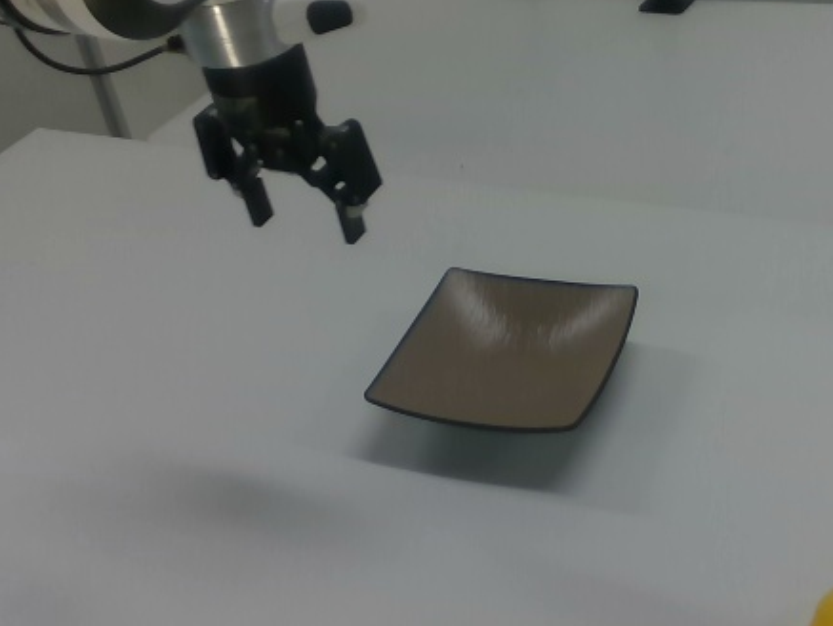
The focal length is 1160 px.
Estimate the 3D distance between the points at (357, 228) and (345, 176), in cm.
5.4
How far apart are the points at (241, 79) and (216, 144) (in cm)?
11.2
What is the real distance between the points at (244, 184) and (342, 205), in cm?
9.8
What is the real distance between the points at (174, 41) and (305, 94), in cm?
9.8
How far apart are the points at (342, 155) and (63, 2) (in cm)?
22.7
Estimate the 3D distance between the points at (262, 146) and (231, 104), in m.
0.059
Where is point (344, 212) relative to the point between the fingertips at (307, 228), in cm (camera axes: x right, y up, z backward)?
3.6, 1.1, 4.5
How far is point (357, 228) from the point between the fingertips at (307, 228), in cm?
5.9
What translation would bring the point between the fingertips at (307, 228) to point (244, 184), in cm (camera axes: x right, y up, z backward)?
-4.9, 3.5, 0.9
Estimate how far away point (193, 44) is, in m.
0.800
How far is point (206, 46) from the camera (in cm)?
79.4
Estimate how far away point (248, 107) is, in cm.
82.7
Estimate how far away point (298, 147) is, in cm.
86.5
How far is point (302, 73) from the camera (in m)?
0.840
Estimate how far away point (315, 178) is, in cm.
86.8
